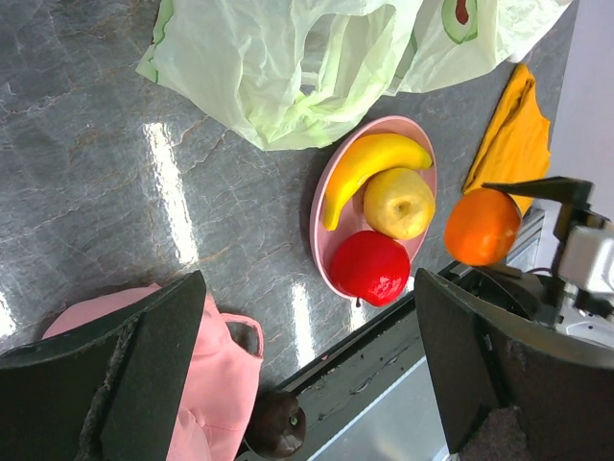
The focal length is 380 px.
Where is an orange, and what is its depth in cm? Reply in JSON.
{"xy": [484, 221], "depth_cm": 36.7}
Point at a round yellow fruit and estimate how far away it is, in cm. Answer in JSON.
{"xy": [399, 201], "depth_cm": 35.5}
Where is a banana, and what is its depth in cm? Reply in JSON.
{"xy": [371, 154], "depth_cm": 34.3}
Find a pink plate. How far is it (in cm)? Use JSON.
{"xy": [324, 242], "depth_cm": 37.5}
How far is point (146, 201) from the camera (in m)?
0.262
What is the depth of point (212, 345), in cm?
29.2
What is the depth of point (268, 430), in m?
0.362
